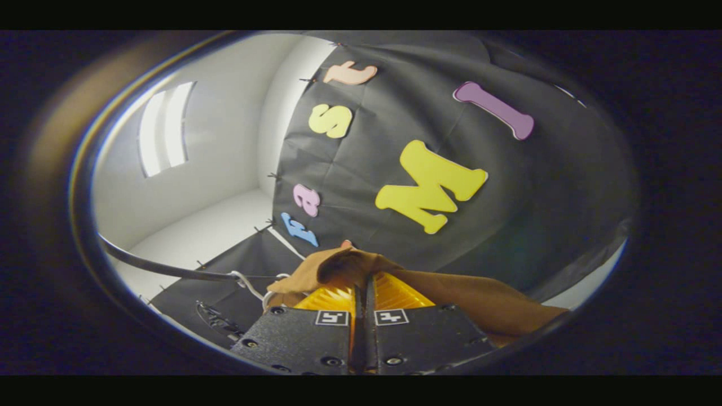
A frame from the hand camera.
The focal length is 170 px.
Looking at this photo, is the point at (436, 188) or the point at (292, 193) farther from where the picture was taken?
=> the point at (292, 193)
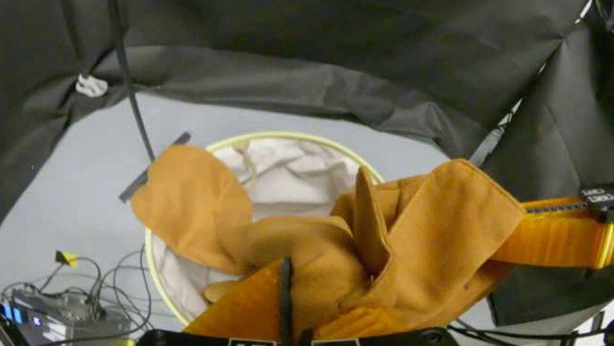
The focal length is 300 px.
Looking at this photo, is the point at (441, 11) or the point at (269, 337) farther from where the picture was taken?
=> the point at (441, 11)
